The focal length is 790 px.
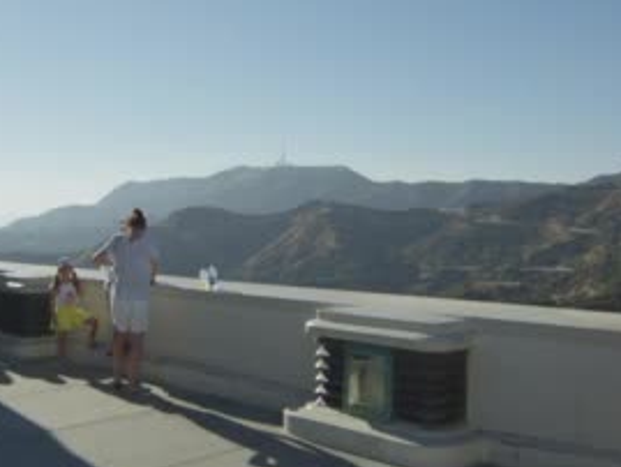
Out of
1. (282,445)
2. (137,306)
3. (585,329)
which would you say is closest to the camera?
(585,329)

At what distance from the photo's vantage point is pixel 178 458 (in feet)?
17.0

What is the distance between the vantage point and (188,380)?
23.4 ft

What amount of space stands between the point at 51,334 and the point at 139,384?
1.98 m

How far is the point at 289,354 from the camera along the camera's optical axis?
6.43 metres

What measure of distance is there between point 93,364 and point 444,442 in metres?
4.54

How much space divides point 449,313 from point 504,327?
0.48 metres

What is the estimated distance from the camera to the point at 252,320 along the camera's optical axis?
669cm

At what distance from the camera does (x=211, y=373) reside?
6.97m

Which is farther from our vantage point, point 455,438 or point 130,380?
point 130,380

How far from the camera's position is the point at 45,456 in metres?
5.15

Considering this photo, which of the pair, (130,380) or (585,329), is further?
(130,380)

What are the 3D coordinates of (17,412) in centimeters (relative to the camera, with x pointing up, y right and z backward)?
(-146, -240, -629)

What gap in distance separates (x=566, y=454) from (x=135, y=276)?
3688 millimetres

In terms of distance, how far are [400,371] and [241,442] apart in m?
1.28

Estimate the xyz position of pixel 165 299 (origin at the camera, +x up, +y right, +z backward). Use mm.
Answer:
(-629, -1394, -7473)

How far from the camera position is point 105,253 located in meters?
6.89

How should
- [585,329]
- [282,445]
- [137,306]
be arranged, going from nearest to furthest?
[585,329]
[282,445]
[137,306]

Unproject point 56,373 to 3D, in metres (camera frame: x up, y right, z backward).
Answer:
(-1.42, -2.59, -7.86)

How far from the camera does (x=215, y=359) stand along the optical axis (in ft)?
23.0

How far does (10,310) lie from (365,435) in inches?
207

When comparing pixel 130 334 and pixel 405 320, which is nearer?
pixel 405 320

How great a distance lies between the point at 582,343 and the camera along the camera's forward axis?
4.73 m
